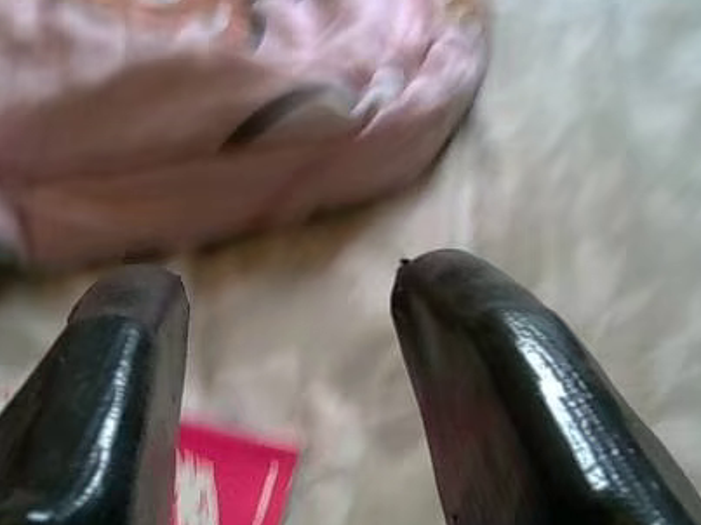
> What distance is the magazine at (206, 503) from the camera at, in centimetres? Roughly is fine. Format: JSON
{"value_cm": 26}
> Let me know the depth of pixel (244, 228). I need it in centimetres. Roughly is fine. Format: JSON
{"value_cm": 37}
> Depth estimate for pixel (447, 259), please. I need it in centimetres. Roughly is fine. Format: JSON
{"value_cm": 10}
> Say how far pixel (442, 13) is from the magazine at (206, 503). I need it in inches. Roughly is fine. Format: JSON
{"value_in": 15}
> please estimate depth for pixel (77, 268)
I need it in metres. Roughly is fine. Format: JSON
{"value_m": 0.35}
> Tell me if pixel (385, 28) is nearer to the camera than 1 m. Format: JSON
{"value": true}
